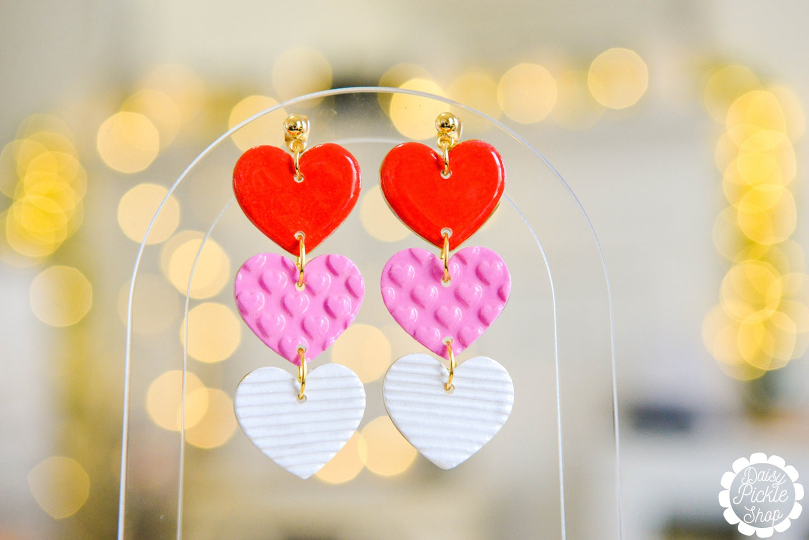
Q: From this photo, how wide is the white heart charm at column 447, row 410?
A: 2.3 centimeters
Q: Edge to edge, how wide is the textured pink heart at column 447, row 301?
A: 2.3 centimeters
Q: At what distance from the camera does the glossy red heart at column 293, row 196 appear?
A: 17.3 centimeters
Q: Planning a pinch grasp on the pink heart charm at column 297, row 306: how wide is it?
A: 2.3 centimeters
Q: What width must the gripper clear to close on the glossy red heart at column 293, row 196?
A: 2.2 centimeters
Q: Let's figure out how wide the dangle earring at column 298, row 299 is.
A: 2.3 centimeters
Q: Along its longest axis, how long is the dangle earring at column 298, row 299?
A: 6.5 centimeters
